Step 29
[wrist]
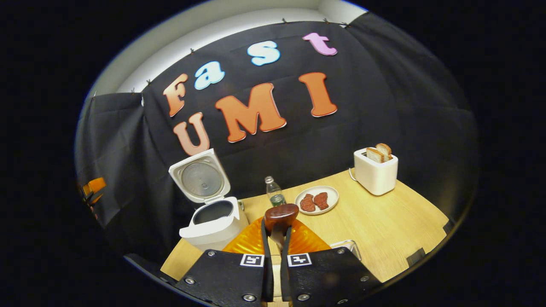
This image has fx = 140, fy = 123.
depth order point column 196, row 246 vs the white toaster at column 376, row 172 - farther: white toaster at column 376, row 172
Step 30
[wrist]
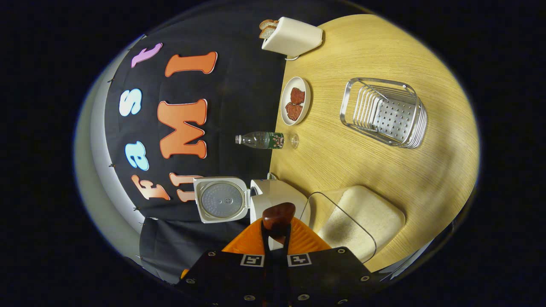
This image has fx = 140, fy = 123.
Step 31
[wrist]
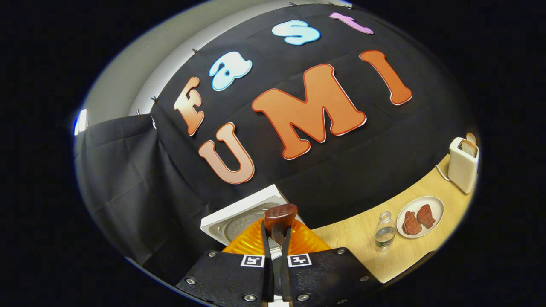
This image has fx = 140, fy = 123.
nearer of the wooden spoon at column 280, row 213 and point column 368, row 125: wooden spoon at column 280, row 213
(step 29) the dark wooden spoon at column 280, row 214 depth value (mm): 107
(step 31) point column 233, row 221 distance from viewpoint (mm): 247
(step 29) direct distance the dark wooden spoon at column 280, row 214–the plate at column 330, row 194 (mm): 533
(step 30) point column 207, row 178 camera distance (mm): 472
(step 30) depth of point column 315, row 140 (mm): 393
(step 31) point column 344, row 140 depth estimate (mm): 454
